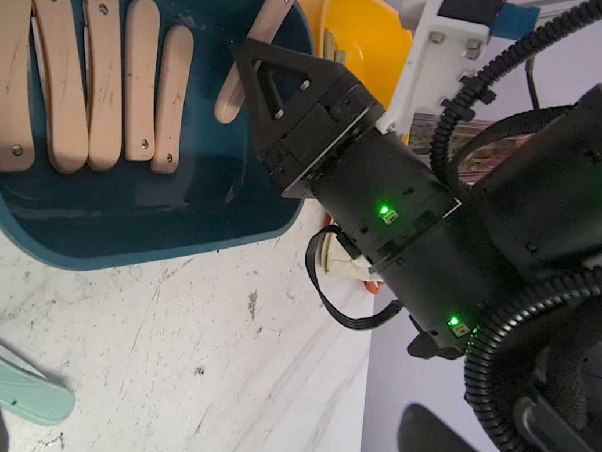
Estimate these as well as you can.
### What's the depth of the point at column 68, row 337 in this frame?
about 8.7in

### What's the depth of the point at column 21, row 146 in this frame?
about 6.8in

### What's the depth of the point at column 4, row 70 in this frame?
about 6.3in

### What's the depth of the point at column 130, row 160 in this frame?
about 9.6in

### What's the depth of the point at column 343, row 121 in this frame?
about 8.5in

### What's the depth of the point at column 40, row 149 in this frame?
about 7.5in

